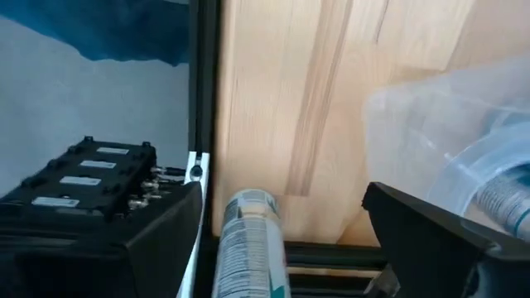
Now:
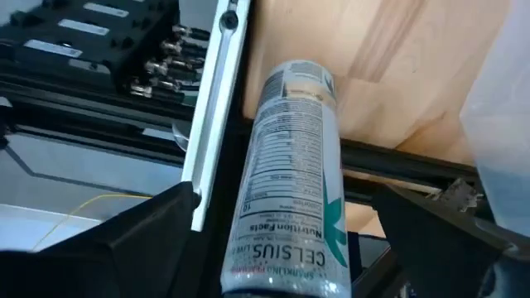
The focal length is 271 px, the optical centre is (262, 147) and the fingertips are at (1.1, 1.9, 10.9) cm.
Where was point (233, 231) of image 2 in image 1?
out of view
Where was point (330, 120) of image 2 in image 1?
[273, 230]
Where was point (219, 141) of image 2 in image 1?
[194, 258]
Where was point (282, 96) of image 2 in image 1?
[238, 218]
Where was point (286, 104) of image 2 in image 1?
[240, 223]
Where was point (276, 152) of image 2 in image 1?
[235, 259]
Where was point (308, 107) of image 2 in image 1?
[256, 223]
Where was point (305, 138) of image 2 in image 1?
[254, 246]
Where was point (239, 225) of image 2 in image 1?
out of view
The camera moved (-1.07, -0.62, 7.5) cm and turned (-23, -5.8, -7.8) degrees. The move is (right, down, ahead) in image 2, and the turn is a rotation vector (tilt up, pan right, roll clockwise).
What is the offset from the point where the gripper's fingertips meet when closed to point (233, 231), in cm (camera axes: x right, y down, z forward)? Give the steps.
Match in image 1: out of view, so can't triangulate
Depth ≈ 11.9 cm
Right of the camera = (x − centre x) × depth / focal length = (233 − 262) × 11.9 / 271 = -1.3 cm
Down from the camera = (y − centre y) × depth / focal length = (231 − 147) × 11.9 / 271 = 3.7 cm
Offset = (right, down, depth) − fingertips = (-1.3, 3.7, 11.9) − (1.1, 1.9, 10.9) = (-2.4, 1.8, 1.0) cm
Is that point where the fingertips would close? no
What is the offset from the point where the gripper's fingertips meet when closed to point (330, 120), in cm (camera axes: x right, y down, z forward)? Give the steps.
Match in image 1: (273, 230)
Lens distortion: small
With the camera's turn undone = (273, 230) rotated by (23, 5.8, 7.8) degrees = (296, 122)
Shift in x = 296 − 330 = -34 px
Pixels from centre = 296 − 262 = 34 px
Depth = (focal length × move right − pixels from centre × move ahead) / shift = (271 × (-1.07) − 34 × 7.5) / (-34) = (-289.97 − 255) / (-34) = -544.97 / (-34) = 16.0 cm
Right of the camera = (x − centre x) × depth / focal length = (330 − 262) × 16.0 / 271 = 4.0 cm
Down from the camera = (y − centre y) × depth / focal length = (120 − 147) × 16.0 / 271 = -1.6 cm
Offset = (right, down, depth) − fingertips = (4.0, -1.6, 16.0) − (1.1, 1.9, 10.9) = (2.9, -3.5, 5.1) cm
Is that point where the fingertips would close? no
